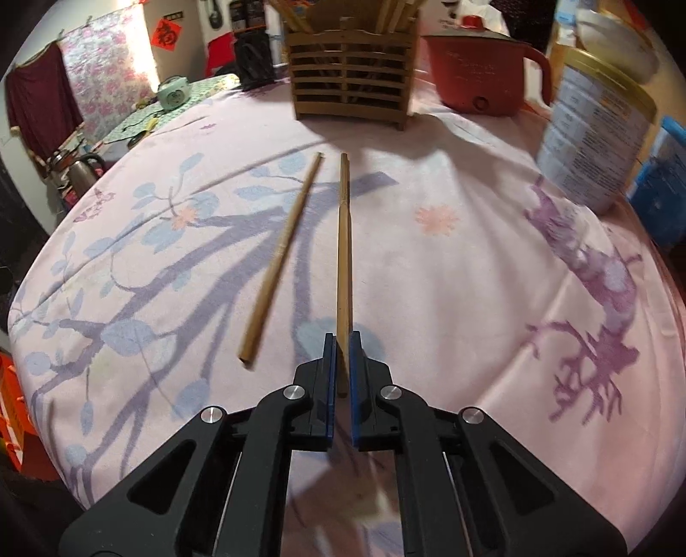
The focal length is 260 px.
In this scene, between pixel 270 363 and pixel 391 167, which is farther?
pixel 391 167

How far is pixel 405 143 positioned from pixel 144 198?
11.29 inches

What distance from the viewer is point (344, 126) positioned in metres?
0.274

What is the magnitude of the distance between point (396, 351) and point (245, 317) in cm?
8.4

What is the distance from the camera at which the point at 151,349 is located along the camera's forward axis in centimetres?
12.6

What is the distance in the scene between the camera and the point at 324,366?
0.095 m

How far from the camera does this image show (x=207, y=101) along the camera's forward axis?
379 mm

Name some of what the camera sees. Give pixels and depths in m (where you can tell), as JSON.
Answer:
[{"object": "black cylindrical container", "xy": [255, 60], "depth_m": 0.372}, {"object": "pink flowered tablecloth", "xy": [450, 279], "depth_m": 0.152}, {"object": "slatted wooden utensil holder", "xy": [352, 82], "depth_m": 0.238}, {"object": "red electric pot", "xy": [480, 69], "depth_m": 0.237}, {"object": "large tin can", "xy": [596, 142]}]

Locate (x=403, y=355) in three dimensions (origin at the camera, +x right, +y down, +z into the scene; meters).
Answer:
(0.030, 0.041, 0.126)

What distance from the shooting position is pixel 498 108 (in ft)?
0.915

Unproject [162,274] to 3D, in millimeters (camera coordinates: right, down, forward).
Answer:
(-131, 0, 159)

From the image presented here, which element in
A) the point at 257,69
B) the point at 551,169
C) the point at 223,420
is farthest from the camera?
the point at 257,69

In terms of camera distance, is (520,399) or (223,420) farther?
(520,399)

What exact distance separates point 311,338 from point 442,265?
0.091 meters

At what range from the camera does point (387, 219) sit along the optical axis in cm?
18.2

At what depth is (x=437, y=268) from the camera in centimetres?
15.7

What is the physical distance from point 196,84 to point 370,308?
2221 millimetres

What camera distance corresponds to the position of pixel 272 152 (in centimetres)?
24.4
